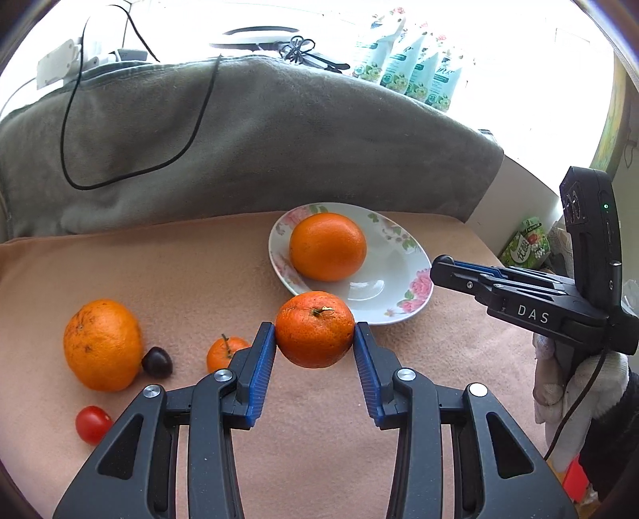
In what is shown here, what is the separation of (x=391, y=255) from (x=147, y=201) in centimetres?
28.4

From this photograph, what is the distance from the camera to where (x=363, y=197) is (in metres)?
0.326

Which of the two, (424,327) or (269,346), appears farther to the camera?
(424,327)

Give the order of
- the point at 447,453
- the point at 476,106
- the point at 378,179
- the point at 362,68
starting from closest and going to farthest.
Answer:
the point at 447,453 < the point at 378,179 < the point at 362,68 < the point at 476,106

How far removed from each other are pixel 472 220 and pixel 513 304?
46.4 centimetres

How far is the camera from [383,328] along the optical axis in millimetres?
226

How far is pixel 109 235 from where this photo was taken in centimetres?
21.8

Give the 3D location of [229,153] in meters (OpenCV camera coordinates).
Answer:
(-0.082, -0.106, 0.207)

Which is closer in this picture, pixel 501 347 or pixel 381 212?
pixel 501 347

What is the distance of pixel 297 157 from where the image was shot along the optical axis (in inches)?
9.52

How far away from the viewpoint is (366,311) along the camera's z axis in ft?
0.704

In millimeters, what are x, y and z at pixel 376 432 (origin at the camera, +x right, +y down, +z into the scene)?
(46, 125, 148)

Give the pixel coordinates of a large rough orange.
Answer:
[103, 344]

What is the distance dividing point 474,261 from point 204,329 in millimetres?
393

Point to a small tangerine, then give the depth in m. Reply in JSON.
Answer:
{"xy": [226, 351], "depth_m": 0.149}

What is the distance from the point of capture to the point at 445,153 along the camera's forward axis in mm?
305

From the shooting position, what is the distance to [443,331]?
23.2 centimetres

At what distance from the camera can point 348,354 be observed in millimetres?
197

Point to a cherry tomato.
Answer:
[93, 424]

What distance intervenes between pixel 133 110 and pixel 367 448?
1.120 feet
